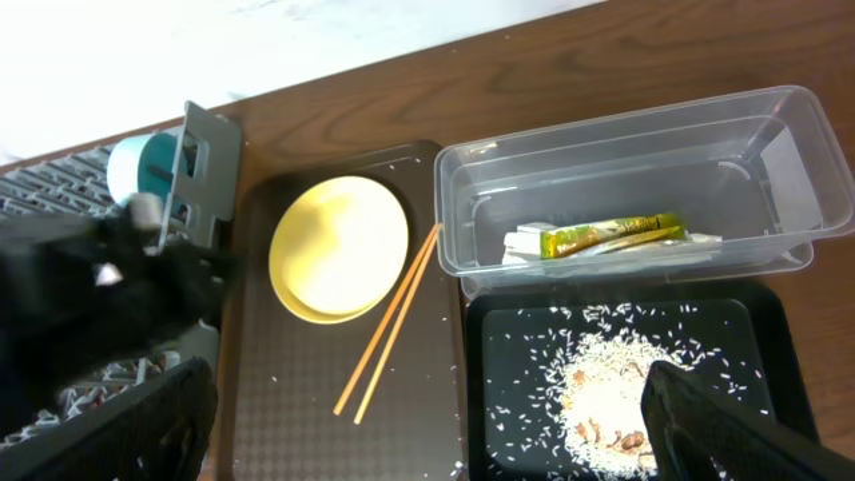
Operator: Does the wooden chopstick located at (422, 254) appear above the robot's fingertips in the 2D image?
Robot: Yes.
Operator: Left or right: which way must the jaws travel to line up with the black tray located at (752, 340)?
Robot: Right, I think.
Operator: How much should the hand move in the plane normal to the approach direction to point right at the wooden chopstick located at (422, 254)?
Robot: It's 0.3 centimetres left and 15.6 centimetres down in the gripper's frame.
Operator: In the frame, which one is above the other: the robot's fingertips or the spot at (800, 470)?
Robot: The robot's fingertips appear above the spot at (800, 470) in the frame.
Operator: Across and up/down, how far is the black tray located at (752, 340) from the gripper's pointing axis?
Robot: To line the gripper up with the black tray located at (752, 340) in its own frame, it should move 29.1 centimetres right and 16.9 centimetres down.
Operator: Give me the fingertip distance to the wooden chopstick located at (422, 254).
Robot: I'd put it at 41.3 centimetres.
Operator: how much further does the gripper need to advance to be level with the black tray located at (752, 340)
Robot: Roughly 24.0 centimetres ahead of the tips.
